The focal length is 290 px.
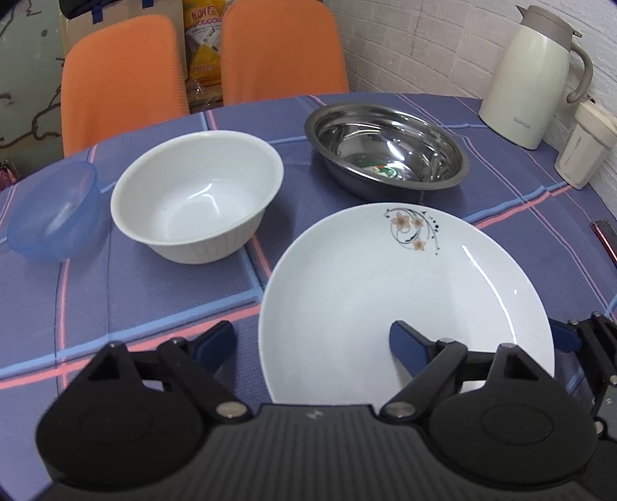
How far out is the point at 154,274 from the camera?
176 mm

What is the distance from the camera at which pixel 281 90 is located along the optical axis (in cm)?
72.8

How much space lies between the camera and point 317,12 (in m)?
0.631

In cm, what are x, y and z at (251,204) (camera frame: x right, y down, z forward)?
(-5.1, -4.0, 21.3)

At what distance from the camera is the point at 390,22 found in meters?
0.660

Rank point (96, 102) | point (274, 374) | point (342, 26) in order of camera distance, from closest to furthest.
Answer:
point (274, 374) → point (96, 102) → point (342, 26)

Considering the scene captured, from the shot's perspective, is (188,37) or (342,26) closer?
(188,37)

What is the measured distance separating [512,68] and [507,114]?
0.284 feet

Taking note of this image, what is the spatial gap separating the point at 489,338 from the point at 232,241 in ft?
0.584

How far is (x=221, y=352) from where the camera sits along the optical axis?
0.412ft

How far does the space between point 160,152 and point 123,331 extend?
0.439 ft

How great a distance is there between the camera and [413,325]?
0.171m

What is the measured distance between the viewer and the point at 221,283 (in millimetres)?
179

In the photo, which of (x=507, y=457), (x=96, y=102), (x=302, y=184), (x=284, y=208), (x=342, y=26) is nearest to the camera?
(x=507, y=457)

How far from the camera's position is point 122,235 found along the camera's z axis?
0.631ft

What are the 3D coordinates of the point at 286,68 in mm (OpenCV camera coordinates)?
(-91, -539, 694)

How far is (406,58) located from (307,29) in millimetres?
306

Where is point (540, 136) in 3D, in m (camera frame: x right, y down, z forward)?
(0.400, -0.216, 0.366)

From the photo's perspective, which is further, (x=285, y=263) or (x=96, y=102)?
(x=96, y=102)

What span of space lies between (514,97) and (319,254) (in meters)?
0.449

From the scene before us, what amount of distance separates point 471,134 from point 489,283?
0.983ft

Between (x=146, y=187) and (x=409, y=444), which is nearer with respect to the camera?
(x=409, y=444)

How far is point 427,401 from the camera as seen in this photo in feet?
0.210
